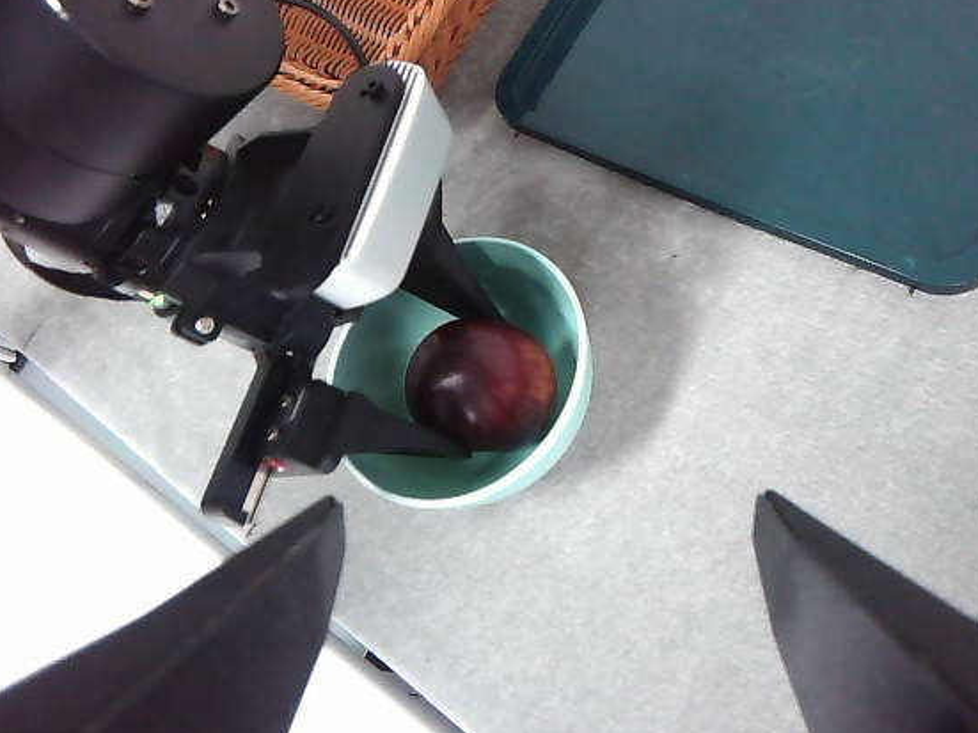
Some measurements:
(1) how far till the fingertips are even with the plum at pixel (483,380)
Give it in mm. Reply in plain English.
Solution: Measured along the approach axis, the fingertips are short of the plum at pixel (483,380) by 180mm.
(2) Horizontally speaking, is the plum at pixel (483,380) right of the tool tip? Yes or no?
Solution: no
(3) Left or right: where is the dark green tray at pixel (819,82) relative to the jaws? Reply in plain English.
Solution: The lateral correction needed for the dark green tray at pixel (819,82) is to the right.
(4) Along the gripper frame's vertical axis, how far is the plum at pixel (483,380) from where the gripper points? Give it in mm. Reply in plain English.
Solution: The TCP, moving up or down in the gripper frame to center on the plum at pixel (483,380), needs to go 60mm down.
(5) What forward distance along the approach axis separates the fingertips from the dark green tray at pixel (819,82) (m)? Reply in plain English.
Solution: The gripper's remaining advance to be level with the dark green tray at pixel (819,82) is 0.296m.
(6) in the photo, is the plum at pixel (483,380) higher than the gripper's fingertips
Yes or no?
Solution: Yes.
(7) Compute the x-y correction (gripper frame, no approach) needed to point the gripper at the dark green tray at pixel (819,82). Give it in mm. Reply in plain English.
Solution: The alignment correction needed for the dark green tray at pixel (819,82) in the gripper's frame is 129mm to the right and 43mm up.
